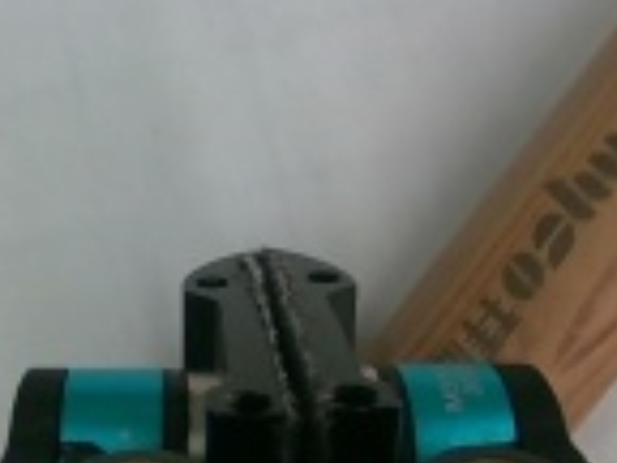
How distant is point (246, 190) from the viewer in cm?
12.2

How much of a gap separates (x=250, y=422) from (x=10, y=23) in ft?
0.271

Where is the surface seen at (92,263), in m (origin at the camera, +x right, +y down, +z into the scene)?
(-0.028, 0.004, 0.120)

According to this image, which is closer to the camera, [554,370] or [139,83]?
[554,370]

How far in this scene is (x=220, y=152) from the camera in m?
0.123

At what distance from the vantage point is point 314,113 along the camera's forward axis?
0.408 ft

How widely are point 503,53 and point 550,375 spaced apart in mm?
46

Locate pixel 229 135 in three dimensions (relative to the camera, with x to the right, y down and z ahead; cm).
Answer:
(-1.1, -1.3, 12.3)

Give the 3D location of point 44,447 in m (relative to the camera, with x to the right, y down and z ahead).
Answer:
(-0.020, 0.016, 0.066)

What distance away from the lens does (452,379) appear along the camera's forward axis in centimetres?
7.5

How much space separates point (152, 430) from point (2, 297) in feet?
0.191

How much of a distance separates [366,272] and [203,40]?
0.123 feet

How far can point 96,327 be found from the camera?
119mm

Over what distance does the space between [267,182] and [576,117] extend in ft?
0.122

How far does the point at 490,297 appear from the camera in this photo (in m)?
0.100

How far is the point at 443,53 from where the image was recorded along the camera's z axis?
0.415ft

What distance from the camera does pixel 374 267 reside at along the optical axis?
0.121 m

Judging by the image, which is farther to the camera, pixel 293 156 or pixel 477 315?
pixel 293 156

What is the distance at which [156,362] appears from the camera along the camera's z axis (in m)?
0.118

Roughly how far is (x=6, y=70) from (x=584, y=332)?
7.9cm
